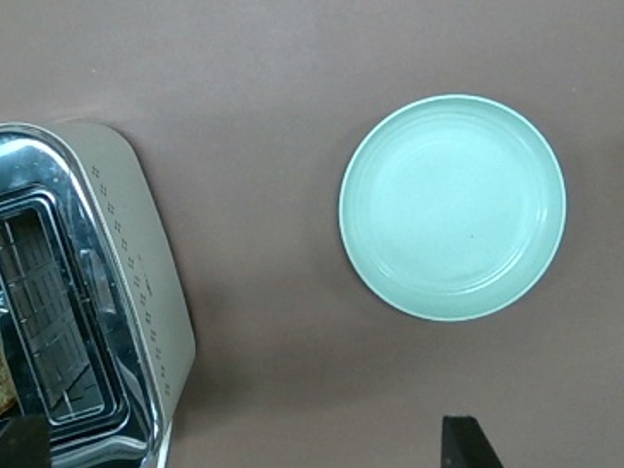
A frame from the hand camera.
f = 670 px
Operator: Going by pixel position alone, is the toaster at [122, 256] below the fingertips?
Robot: no
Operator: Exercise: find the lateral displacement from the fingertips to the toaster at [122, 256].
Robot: left by 0.100 m
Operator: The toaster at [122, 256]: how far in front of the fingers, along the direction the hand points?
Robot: 0.273 m
